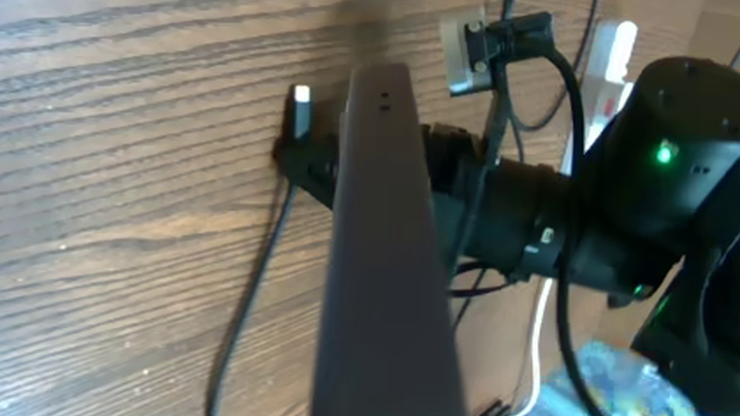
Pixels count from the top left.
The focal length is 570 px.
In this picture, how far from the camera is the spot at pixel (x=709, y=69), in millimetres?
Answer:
The spot at pixel (x=709, y=69) has a depth from the camera of 246 millimetres.
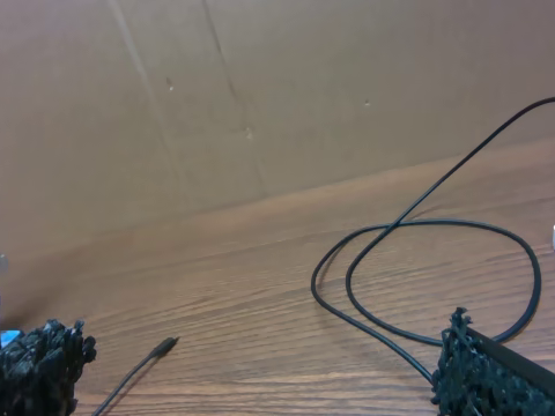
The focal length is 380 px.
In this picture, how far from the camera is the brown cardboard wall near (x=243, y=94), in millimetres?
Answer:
The brown cardboard wall near (x=243, y=94) has a depth from the camera of 594 millimetres.
